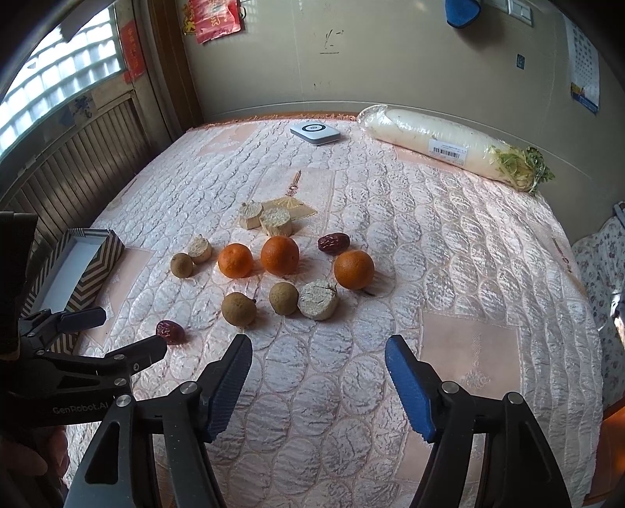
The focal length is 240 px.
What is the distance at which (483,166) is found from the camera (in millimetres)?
266

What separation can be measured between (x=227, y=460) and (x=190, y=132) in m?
0.73

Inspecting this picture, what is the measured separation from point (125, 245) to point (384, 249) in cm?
34.3

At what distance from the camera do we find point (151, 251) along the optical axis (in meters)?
0.25

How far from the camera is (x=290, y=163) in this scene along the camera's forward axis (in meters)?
0.33

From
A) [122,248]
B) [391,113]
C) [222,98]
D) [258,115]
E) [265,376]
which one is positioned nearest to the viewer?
[265,376]

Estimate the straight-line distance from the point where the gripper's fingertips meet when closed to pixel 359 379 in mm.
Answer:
54

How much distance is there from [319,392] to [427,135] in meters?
0.36

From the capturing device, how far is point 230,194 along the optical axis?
0.30 metres

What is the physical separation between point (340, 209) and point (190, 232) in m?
0.18

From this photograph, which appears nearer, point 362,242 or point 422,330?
point 422,330

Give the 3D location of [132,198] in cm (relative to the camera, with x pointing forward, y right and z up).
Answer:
(34.8, -35.0, 15.2)

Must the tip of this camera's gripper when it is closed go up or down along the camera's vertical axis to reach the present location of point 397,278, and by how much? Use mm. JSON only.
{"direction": "up", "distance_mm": 36}

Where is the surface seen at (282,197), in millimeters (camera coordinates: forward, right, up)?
(281, -38, 97)

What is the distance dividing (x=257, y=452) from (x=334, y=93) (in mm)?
791

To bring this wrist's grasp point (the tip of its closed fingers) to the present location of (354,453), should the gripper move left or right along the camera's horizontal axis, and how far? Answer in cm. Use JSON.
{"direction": "right", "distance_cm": 2.6}

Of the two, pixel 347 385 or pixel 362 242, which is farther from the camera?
pixel 362 242

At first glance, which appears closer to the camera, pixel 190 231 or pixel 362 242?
pixel 362 242

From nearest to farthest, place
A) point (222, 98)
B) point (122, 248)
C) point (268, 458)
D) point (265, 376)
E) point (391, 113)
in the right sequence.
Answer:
1. point (268, 458)
2. point (265, 376)
3. point (122, 248)
4. point (391, 113)
5. point (222, 98)

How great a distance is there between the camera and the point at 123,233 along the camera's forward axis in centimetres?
28.7

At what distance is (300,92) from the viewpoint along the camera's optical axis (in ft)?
1.86

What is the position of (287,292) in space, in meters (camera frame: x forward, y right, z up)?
(0.181, -0.020, -0.011)

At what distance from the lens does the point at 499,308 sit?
17.2 cm

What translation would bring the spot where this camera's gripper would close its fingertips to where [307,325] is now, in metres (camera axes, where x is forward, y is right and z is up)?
(0.056, -0.006, -0.001)

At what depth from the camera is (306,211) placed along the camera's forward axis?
263mm

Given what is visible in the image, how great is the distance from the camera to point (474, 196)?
0.862 feet

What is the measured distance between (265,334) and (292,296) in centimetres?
3.7
